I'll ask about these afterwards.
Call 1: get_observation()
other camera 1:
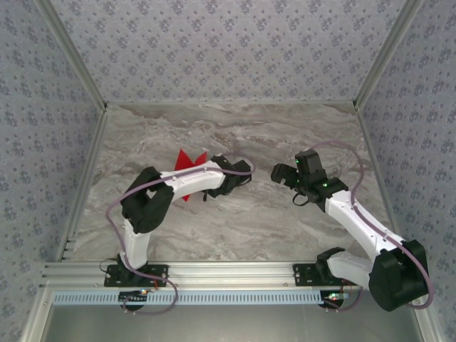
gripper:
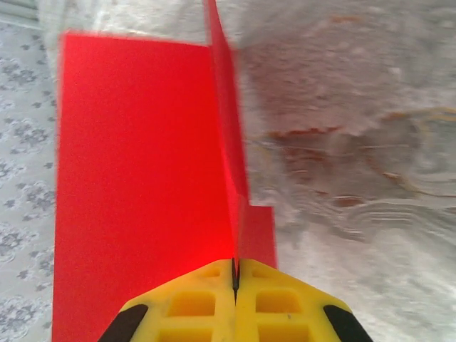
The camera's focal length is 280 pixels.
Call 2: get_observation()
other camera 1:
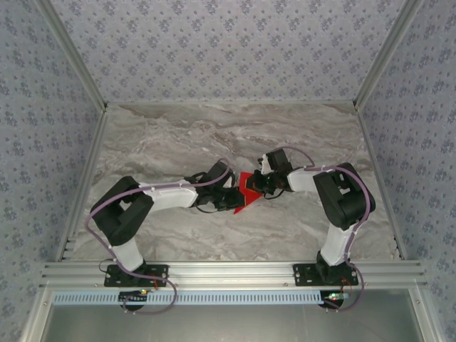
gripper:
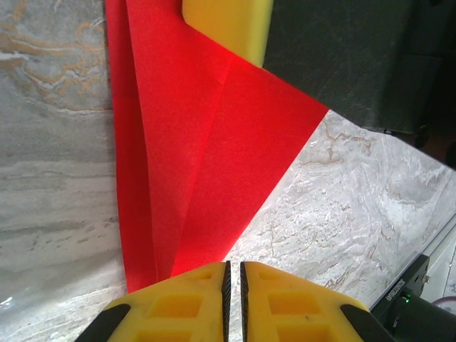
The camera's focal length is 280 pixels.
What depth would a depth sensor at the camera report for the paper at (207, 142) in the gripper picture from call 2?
I'd say 11.0 centimeters.
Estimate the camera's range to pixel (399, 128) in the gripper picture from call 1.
Its depth is about 11.5 centimeters.
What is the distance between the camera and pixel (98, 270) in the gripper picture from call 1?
About 12.8 centimeters.
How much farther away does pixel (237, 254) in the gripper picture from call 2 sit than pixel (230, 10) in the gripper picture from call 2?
About 6.8 centimeters further away.
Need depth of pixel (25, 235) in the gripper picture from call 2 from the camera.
Maybe 8.0 centimeters.
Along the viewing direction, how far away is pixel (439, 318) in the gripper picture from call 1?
Its depth is about 11.3 centimeters.
